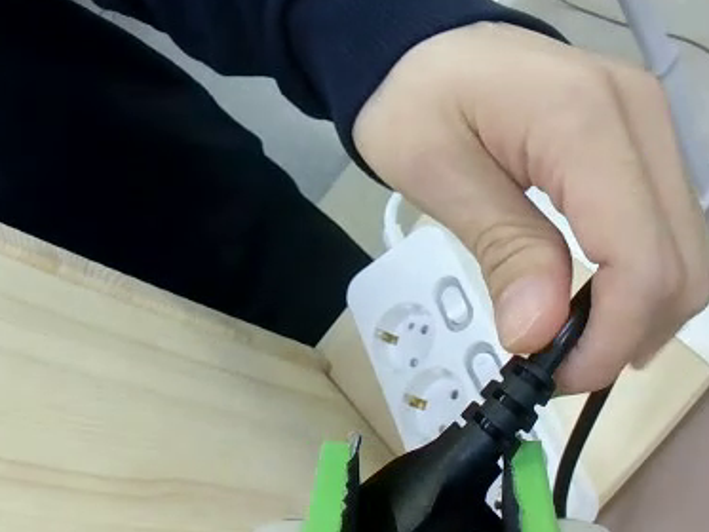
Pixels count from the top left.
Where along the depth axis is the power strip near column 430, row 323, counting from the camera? The power strip near column 430, row 323 lies at roughly 35.3 cm from the camera.
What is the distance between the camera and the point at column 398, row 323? The distance from the camera to the point at column 398, row 323 is 36.7 cm.
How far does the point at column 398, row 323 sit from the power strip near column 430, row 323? Going straight from the power strip near column 430, row 323 to the point at column 398, row 323 covers 2.1 cm.
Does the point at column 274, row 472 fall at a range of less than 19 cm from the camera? no
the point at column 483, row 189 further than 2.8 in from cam yes
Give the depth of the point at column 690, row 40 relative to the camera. Seen from the camera, the point at column 690, row 40 lies at a depth of 141.0 cm.
